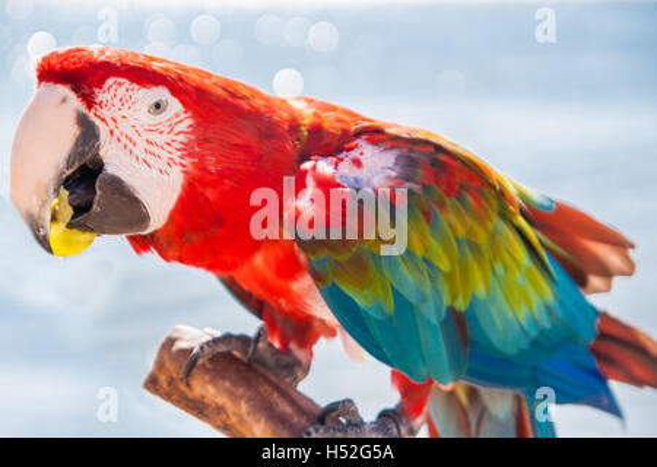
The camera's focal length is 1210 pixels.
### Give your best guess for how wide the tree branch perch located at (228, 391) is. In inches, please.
1.7

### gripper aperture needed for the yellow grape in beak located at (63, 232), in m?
0.023

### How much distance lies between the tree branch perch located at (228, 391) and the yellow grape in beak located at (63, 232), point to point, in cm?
14.7

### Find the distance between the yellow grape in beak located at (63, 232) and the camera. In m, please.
0.615

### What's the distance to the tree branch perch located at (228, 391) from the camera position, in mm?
701

